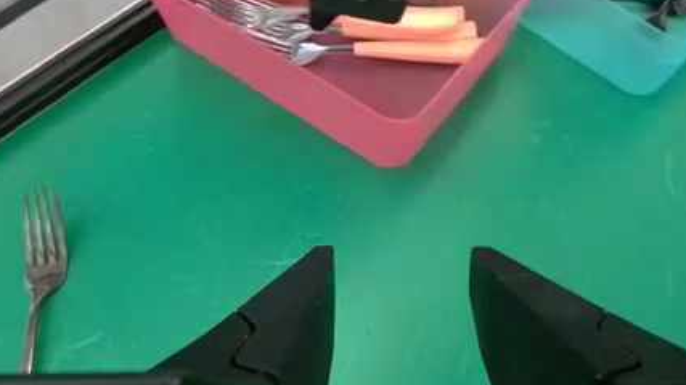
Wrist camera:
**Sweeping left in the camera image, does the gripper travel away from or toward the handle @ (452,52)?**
away from

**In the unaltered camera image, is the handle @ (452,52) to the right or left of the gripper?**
right

